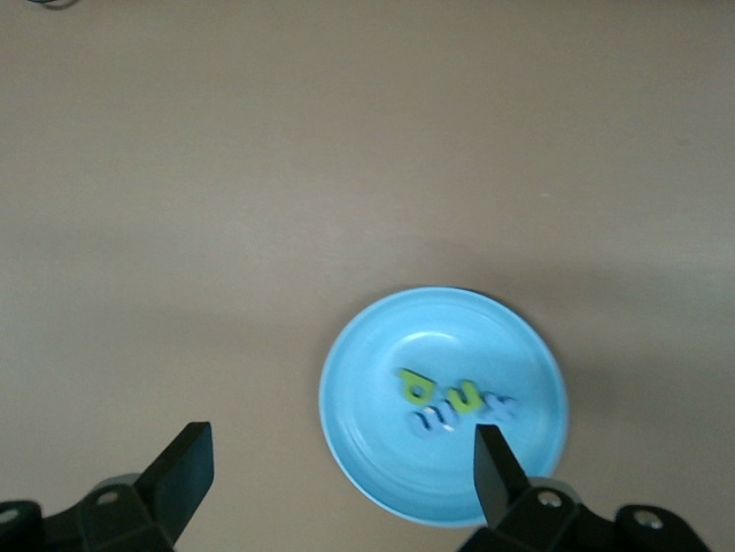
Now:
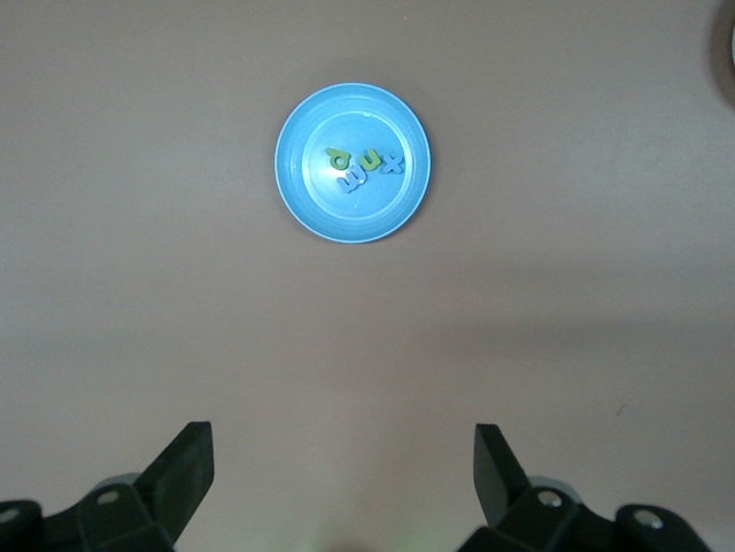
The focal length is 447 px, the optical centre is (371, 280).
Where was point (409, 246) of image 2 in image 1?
hidden
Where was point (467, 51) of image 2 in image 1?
[643, 257]
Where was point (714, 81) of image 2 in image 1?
out of view
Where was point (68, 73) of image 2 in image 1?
[76, 210]
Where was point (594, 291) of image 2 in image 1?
out of view
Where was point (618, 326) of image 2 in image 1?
out of view
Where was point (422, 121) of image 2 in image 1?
[554, 350]
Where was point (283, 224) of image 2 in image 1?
[322, 460]
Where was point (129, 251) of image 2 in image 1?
[111, 450]
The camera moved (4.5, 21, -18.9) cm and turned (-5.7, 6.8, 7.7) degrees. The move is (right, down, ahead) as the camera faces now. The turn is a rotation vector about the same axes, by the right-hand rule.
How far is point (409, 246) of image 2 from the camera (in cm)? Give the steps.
Same point in image 1: hidden, so can't triangulate
Depth ≈ 60.3 cm
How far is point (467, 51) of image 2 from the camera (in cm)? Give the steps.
Same point in image 1: (643, 257)
Lens distortion: small
With the camera's turn undone = (643, 257) rotated by (5.7, -6.8, -7.7) degrees = (570, 184)
Shift in y = 184 - 51 = 133 px
Pixels from centre = 184 - 280 = -96 px
Depth = (focal length · move down - pixels from centre · move ahead) / shift = (447 · 21 - (-96) · (-18.9)) / 133 = (9387 - 1814.4) / 133 = 7572.6 / 133 = 56.9 cm
